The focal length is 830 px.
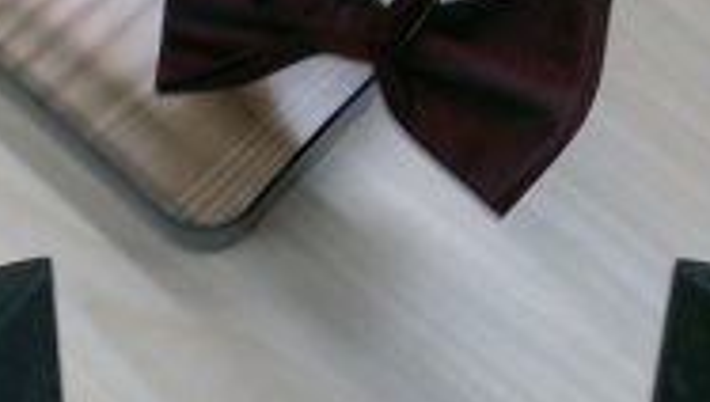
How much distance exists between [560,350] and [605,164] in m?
0.069

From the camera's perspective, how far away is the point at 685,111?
31.0 centimetres

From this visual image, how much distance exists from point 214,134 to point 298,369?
0.266ft

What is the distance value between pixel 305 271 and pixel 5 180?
0.103 meters

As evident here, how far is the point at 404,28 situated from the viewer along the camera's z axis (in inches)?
8.31

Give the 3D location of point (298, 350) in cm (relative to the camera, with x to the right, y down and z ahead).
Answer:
(-1.8, 4.8, 25.9)

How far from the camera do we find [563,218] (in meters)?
0.288

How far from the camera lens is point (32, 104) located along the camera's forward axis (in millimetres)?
254

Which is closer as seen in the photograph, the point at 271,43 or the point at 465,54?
the point at 465,54

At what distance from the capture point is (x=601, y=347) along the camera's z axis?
0.903 ft

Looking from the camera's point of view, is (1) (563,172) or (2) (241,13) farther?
(1) (563,172)

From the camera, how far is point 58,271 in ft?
0.840

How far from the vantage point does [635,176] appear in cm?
29.8

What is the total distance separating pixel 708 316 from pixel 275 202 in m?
0.188

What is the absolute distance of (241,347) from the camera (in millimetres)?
256

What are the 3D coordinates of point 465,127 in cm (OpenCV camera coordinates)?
(2.6, -1.8, 20.5)

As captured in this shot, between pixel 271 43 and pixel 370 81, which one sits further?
pixel 370 81
